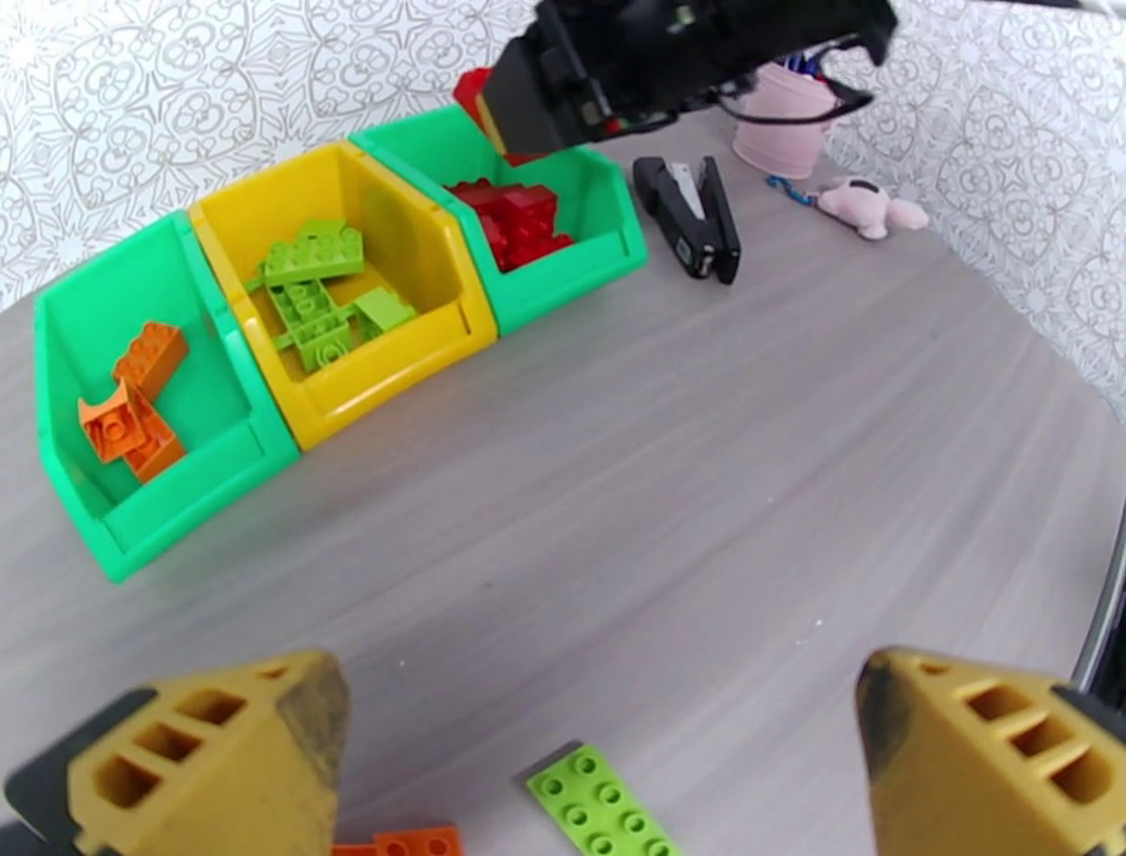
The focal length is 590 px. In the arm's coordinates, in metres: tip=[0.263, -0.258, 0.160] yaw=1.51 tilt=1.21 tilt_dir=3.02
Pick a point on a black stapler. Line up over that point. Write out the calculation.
Black stapler: at (690, 209)
Going straight down, the gripper lands at: (538, 771)
Gap right in the image ≈ 0.094 m
Gap up in the image ≈ 0.370 m
Image right, in the arm's axes = (cos(yaw), sin(yaw)) = (cos(1.51), sin(1.51)) = (0.061, 0.998)
Image up, in the arm's axes = (-sin(yaw), cos(yaw)) = (-0.998, 0.061)
Move = gap right * image right + gap up * image up = 0.094 * (0.061, 0.998) + 0.370 * (-0.998, 0.061) = (-0.364, 0.116) m
New position = tip + move = (0.263, -0.258) + (-0.364, 0.116) = (-0.101, -0.142) m
Distance to move = sqrt((-0.364)^2 + 0.116^2) = 0.382 m
Already lined up (within 0.02 m)? 0.382 >= 0.02, so no
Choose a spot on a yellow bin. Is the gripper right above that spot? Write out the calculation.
Yellow bin: at (415, 256)
Going straight down, the gripper lands at: (538, 771)
Gap right in the image ≈ -0.085 m
Gap up in the image ≈ 0.250 m
Image right, in the arm's axes = (cos(yaw), sin(yaw)) = (cos(1.51), sin(1.51)) = (0.061, 0.998)
Image up, in the arm's axes = (-sin(yaw), cos(yaw)) = (-0.998, 0.061)
Move = gap right * image right + gap up * image up = -0.085 * (0.061, 0.998) + 0.250 * (-0.998, 0.061) = (-0.255, -0.070) m
New position = tip + move = (0.263, -0.258) + (-0.255, -0.070) = (0.008, -0.328) m
Distance to move = sqrt((-0.255)^2 + (-0.070)^2) = 0.264 m
Lined up (within 0.02 m)? 0.264 >= 0.02, so no
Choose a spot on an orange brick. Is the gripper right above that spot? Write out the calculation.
Orange brick: at (154, 355)
Going straight down, the gripper lands at: (538, 771)
Gap right in the image ≈ -0.246 m
Gap up in the image ≈ 0.183 m
Image right, in the arm's axes = (cos(yaw), sin(yaw)) = (cos(1.51), sin(1.51)) = (0.061, 0.998)
Image up, in the arm's axes = (-sin(yaw), cos(yaw)) = (-0.998, 0.061)
Move = gap right * image right + gap up * image up = -0.246 * (0.061, 0.998) + 0.183 * (-0.998, 0.061) = (-0.198, -0.234) m
New position = tip + move = (0.263, -0.258) + (-0.198, -0.234) = (0.065, -0.492) m
Distance to move = sqrt((-0.198)^2 + (-0.234)^2) = 0.307 m
Lined up (within 0.02 m)? 0.307 >= 0.02, so no
